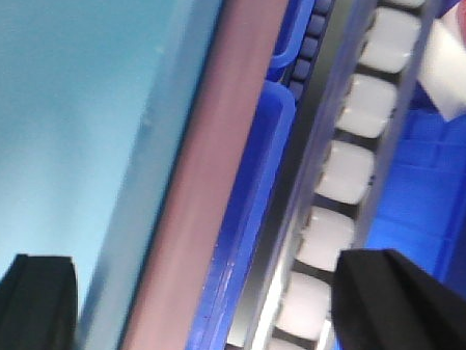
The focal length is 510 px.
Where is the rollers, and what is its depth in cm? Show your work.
Position in the image: (346, 177)
Endpoints: (338, 200), (356, 146)
Apparent size = sqrt((356 - 338)^2 + (200 - 146)^2) = 57 px
Real size: about 2.8 cm
Distance = focal length * real size / apparent size = 510 * 2.8 / 57 = 25.1 cm
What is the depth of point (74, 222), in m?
0.216
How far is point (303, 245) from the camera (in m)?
0.253
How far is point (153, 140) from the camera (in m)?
0.113
